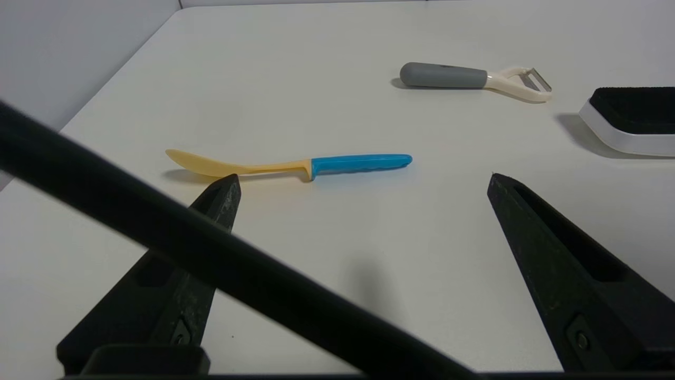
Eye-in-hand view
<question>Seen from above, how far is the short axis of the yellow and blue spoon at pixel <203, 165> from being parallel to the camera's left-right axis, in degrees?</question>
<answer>88</answer>
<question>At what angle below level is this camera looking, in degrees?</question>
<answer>45</answer>
